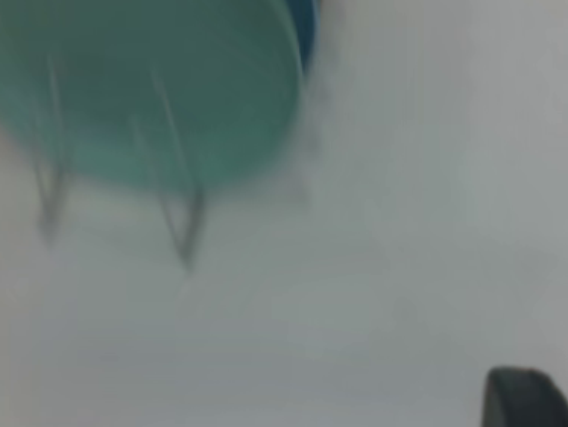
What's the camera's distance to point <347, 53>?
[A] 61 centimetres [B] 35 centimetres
[A]

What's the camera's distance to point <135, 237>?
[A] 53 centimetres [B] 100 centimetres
[A]

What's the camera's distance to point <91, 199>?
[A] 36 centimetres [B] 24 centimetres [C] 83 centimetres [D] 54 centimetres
[D]

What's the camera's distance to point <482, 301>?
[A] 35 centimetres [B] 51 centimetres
[B]

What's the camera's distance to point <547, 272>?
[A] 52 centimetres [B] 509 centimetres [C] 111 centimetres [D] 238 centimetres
[A]

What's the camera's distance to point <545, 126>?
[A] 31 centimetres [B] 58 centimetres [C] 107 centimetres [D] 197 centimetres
[B]

